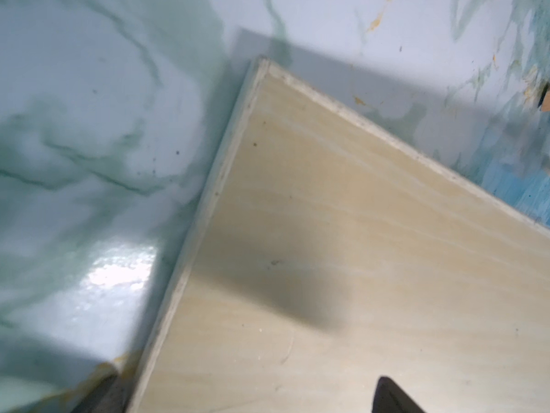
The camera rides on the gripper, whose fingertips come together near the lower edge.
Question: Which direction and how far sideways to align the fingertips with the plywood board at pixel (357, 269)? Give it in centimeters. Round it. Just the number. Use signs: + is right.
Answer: 5

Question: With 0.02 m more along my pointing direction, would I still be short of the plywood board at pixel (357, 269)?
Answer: yes

